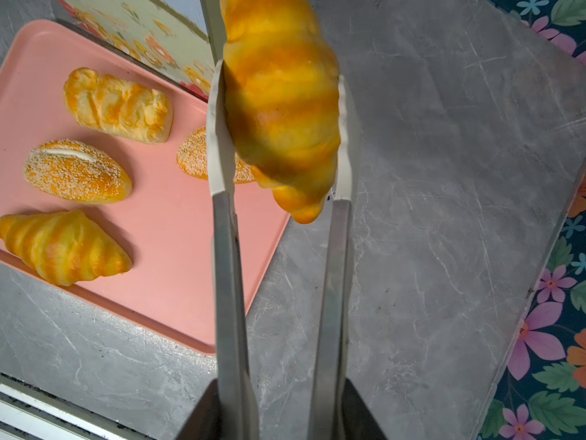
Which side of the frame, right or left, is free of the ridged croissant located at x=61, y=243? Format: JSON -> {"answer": "right"}
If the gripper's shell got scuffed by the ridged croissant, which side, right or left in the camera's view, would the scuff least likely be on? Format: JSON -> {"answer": "right"}
